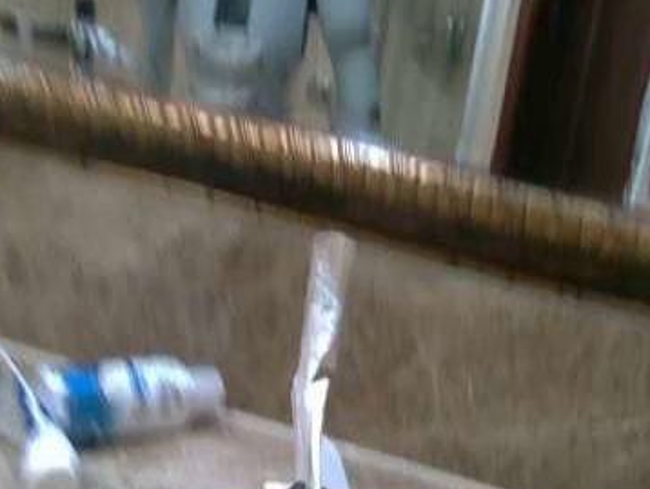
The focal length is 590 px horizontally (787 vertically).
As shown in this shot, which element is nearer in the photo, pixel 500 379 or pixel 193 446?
pixel 193 446

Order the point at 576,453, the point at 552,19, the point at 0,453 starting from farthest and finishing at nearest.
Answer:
the point at 552,19, the point at 576,453, the point at 0,453

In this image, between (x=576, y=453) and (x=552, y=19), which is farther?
(x=552, y=19)

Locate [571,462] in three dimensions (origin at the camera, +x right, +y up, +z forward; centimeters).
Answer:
(19.1, -12.8, 46.4)

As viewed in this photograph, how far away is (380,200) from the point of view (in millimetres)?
452

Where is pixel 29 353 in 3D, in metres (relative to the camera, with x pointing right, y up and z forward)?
(-0.251, -0.069, 0.479)

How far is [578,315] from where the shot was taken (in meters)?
0.46

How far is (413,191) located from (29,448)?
28.9 cm

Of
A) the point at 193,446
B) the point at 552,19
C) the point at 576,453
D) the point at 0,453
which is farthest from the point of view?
the point at 552,19

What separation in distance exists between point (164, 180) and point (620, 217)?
1.117ft

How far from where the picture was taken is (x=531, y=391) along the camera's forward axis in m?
0.46

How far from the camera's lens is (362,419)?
472 millimetres

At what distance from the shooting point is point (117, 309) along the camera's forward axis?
1.570 ft

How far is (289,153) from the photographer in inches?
17.63

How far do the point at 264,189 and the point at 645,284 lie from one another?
0.29 m

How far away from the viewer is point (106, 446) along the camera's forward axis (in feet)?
1.26

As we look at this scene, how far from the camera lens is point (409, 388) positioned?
0.47m

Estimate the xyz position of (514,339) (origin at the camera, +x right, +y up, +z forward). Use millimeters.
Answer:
(144, -55, 461)

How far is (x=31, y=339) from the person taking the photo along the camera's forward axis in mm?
485

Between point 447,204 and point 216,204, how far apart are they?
0.18 m

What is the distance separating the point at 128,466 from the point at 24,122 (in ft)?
0.78

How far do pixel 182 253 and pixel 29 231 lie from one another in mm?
133
